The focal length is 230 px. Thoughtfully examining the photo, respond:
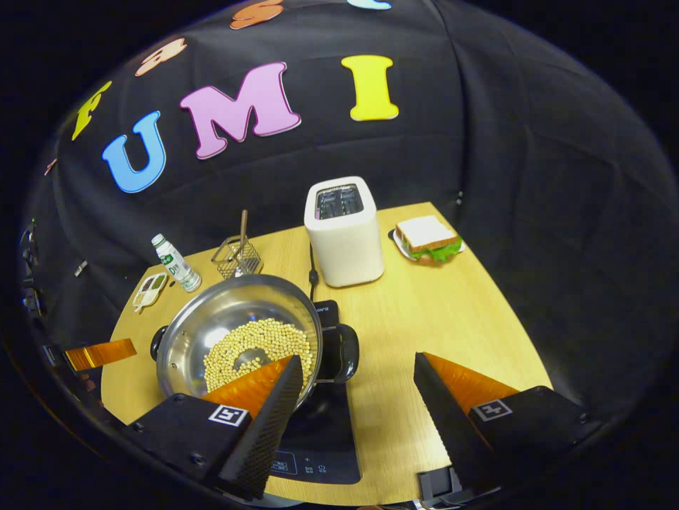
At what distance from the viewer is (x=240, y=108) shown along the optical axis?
545 millimetres

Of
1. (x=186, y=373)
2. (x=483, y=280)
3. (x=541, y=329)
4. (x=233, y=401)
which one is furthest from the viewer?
(x=541, y=329)

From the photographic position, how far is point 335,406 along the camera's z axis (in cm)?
22.7

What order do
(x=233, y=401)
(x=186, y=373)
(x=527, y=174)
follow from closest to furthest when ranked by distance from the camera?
1. (x=233, y=401)
2. (x=186, y=373)
3. (x=527, y=174)

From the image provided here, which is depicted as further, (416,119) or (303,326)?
(416,119)

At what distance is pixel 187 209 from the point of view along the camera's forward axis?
721 mm

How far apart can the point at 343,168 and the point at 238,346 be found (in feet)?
2.297

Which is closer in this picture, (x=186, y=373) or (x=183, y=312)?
(x=186, y=373)

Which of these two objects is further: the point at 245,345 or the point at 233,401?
the point at 245,345

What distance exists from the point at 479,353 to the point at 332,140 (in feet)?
2.554

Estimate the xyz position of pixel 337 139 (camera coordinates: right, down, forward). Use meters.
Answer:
(-0.015, -0.448, 0.688)

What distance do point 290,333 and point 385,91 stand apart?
840 mm

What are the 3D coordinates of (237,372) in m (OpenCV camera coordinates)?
(-0.156, 0.195, 0.272)

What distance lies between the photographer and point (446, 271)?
0.414 m

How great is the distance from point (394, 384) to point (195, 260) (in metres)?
0.756

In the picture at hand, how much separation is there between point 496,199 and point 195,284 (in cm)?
107.4

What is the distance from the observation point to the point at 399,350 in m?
0.311

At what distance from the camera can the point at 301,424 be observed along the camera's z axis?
0.683 feet

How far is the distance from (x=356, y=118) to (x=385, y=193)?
0.349 metres

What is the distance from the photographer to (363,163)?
75.8 centimetres

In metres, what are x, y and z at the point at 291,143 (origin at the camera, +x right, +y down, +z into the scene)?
(-0.168, -0.425, 0.672)

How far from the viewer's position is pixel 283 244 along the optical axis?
25.22 inches

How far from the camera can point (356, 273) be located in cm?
42.5
